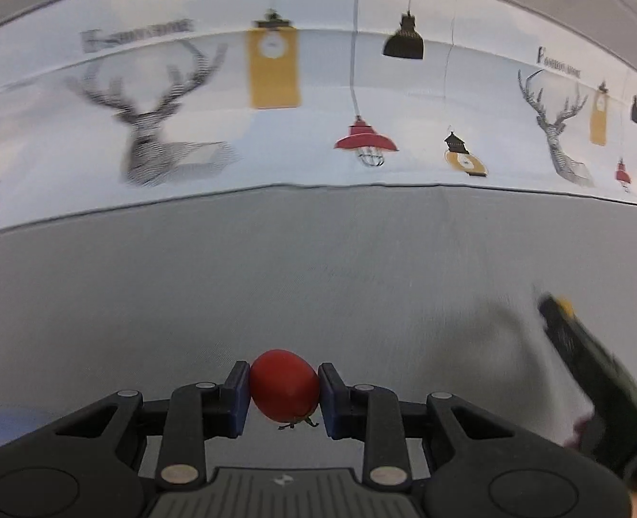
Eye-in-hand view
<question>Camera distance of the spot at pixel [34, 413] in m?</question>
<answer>0.184 m</answer>
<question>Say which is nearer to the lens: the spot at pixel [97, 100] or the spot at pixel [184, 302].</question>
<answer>The spot at pixel [184, 302]</answer>
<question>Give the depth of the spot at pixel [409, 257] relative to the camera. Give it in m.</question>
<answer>0.319 m</answer>
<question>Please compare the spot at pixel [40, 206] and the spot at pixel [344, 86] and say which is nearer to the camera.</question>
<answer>The spot at pixel [40, 206]</answer>
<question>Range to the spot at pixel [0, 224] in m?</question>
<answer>0.264 m</answer>
